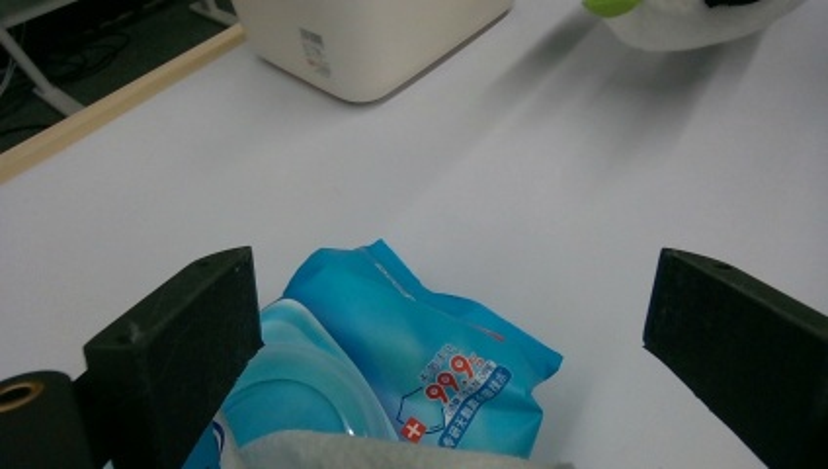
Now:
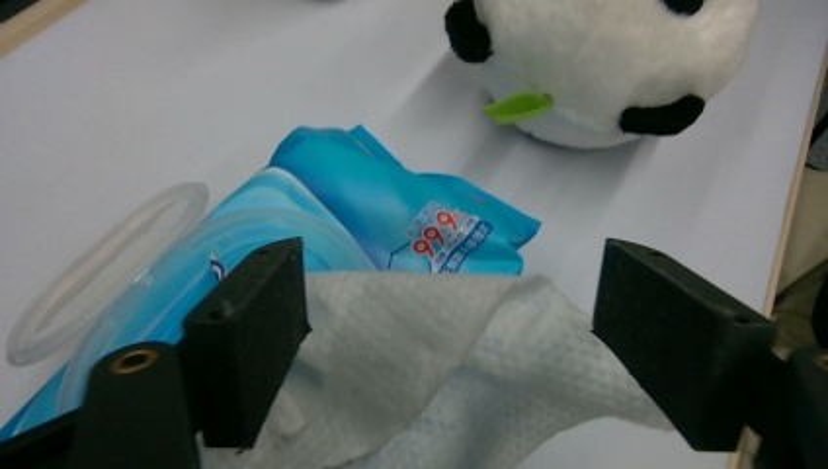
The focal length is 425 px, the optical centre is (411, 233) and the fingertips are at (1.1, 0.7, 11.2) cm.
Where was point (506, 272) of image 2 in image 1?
[523, 428]
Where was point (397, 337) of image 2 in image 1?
out of view
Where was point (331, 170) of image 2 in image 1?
[346, 305]
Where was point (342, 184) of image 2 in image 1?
[357, 320]
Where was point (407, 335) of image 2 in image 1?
out of view
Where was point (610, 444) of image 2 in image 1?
out of view
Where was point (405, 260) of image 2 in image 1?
[417, 405]
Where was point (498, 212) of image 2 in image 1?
[518, 347]
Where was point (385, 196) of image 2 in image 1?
[400, 335]
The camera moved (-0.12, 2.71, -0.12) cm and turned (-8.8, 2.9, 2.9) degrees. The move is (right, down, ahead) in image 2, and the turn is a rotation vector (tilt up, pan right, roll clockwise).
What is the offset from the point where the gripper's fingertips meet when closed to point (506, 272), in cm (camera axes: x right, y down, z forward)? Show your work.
Same point in image 1: (523, 428)
Lens distortion: small
Corrected for the turn = (523, 428) rotated by (8.8, -2.9, -2.9) degrees = (502, 347)
Shift in y = 347 - 272 = 75 px
Pixels from centre = 347 - 233 = 114 px
Depth = (focal length · move down - pixels from centre · move ahead) / shift = (425 · 2.71 - 114 · (-0.12)) / 75 = (1151.75 - (-13.68)) / 75 = 1165.43 / 75 = 15.5 cm
Right of the camera = (x - centre x) · depth / focal length = (506 - 411) · 15.5 / 425 = 3.5 cm
Down from the camera = (y - centre y) · depth / focal length = (272 - 233) · 15.5 / 425 = 1.4 cm
From the fingertips = (right, down, depth) - fingertips = (3.5, 1.4, 15.5) - (1.1, 0.7, 11.2) = (2.4, 0.7, 4.3) cm
Would closing now pinch that exact spot? no
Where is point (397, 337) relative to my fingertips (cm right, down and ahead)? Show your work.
Same point in image 1: out of view, so can't triangulate
Depth by eye ≈ 11.8 cm
Right of the camera = (x - centre x) · depth / focal length = (397 - 411) · 11.8 / 425 = -0.4 cm
Down from the camera = (y - centre y) · depth / focal length = (337 - 233) · 11.8 / 425 = 2.9 cm
From the fingertips = (right, down, depth) - fingertips = (-0.4, 2.9, 11.8) - (1.1, 0.7, 11.2) = (-1.5, 2.2, 0.6) cm
Would closing now pinch that exact spot? no
